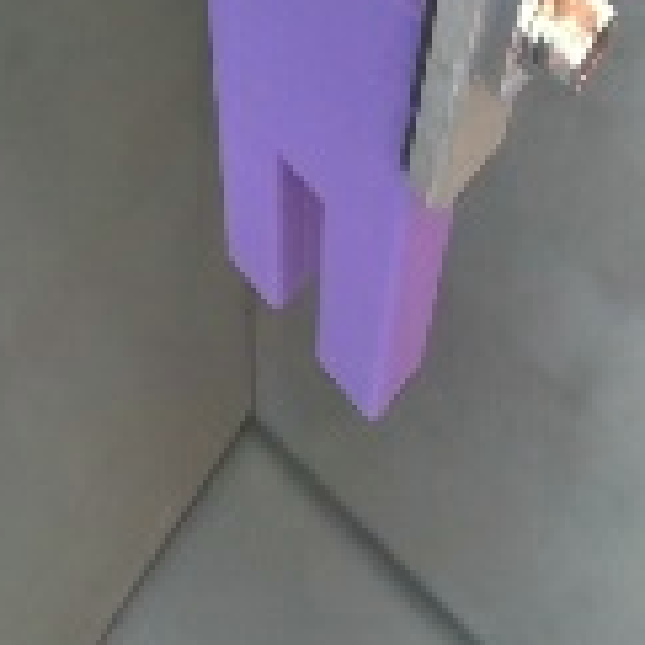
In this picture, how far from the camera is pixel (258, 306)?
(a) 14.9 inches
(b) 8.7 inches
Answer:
a
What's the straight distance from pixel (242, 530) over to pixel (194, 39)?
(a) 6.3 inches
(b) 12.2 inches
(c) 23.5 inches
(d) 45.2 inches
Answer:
a
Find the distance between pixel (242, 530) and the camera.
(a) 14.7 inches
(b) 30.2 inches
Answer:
a
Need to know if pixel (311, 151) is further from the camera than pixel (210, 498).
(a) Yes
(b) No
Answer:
b
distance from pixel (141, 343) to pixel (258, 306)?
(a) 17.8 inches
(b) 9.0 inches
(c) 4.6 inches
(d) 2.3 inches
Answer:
d
